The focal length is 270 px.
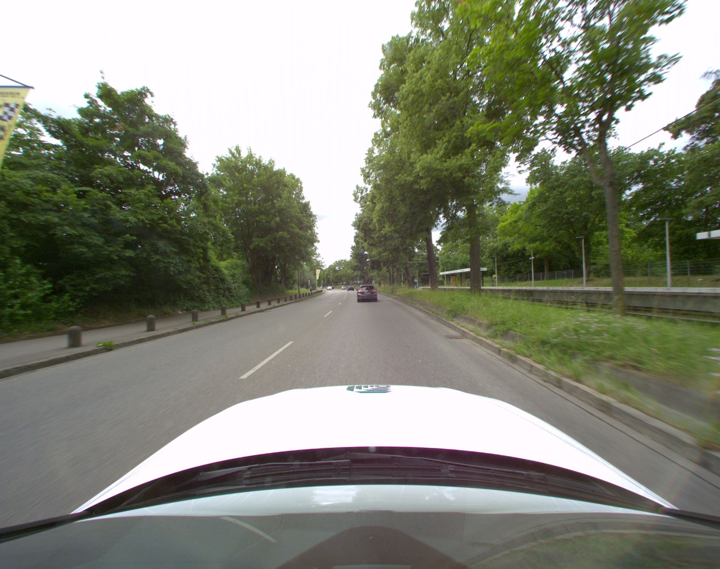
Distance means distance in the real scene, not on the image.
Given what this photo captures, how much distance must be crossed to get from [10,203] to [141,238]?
409 cm

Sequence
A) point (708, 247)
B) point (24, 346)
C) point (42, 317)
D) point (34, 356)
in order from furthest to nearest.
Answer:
point (708, 247) > point (42, 317) > point (24, 346) > point (34, 356)

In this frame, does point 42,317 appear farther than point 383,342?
Yes

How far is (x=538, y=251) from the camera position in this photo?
108 feet

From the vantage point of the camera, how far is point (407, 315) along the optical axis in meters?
13.0

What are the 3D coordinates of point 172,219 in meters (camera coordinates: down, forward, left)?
(-3.17, 13.66, 9.78)

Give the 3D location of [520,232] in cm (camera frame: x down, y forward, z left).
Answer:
(-737, 4018, -2316)

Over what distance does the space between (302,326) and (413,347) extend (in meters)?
5.22

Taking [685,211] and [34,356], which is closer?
[34,356]

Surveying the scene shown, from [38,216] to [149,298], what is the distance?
22.6 ft

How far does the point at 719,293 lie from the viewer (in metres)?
12.1

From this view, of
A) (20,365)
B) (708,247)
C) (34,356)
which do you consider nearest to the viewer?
(20,365)

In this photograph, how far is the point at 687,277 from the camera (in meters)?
17.9

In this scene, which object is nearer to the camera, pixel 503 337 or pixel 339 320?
pixel 503 337

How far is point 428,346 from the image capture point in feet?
21.8

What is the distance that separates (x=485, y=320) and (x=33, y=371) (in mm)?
10769

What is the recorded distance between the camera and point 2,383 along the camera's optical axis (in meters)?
4.92

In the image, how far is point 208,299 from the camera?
18.3 meters

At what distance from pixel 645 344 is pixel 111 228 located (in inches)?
674

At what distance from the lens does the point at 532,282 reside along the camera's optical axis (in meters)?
33.9

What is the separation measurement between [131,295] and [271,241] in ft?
60.1

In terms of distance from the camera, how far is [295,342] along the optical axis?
730cm

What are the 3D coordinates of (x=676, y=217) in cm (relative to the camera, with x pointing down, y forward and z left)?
(-472, 1959, -2262)
